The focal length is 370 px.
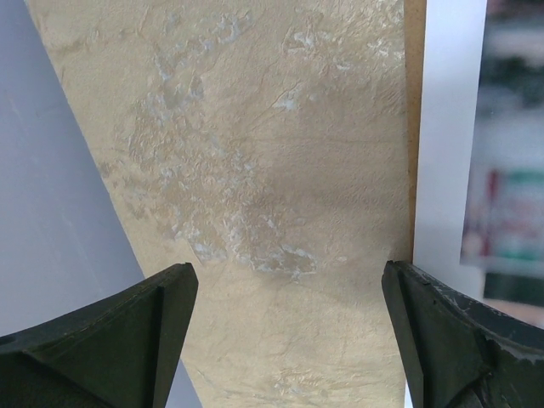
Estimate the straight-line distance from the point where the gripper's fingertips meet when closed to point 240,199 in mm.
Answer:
45

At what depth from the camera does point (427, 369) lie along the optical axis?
0.325 feet

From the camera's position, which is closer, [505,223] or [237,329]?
[505,223]

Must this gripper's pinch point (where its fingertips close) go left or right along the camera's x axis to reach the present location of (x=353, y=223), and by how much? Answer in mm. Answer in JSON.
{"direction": "right", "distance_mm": 25}

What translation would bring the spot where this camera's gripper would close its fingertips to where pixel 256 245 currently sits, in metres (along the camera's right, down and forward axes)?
(-0.016, -0.006, 0.032)

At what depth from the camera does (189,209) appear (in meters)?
0.194

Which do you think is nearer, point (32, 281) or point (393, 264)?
point (393, 264)

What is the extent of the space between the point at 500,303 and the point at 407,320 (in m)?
0.039

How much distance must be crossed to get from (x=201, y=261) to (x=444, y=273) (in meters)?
0.126

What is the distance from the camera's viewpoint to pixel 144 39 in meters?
0.170

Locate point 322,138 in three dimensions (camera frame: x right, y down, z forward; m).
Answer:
(0.020, -0.026, 0.143)

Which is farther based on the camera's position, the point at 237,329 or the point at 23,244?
the point at 23,244

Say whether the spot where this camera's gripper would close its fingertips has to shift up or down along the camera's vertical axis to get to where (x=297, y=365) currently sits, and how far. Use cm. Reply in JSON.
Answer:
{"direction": "down", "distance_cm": 6.1}

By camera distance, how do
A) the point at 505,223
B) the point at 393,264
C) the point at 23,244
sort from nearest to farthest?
the point at 505,223 → the point at 393,264 → the point at 23,244

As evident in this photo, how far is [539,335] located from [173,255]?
0.182m

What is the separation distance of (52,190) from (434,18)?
0.236 m

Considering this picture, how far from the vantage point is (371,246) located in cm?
14.9

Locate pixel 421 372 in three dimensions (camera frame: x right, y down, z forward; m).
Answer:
(0.045, 0.051, 0.106)

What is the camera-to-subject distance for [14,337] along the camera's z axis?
0.264 ft

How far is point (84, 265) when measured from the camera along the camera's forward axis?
0.258 meters

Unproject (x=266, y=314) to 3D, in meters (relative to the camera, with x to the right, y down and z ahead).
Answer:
(-0.002, 0.059, 0.194)

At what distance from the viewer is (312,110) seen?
14.1 cm

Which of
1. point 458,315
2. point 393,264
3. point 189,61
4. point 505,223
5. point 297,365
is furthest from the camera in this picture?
point 297,365

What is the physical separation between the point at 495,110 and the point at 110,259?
0.772 feet

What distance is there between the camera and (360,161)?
13.8 cm

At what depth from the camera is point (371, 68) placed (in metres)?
0.125

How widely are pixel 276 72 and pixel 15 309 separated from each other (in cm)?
21.4
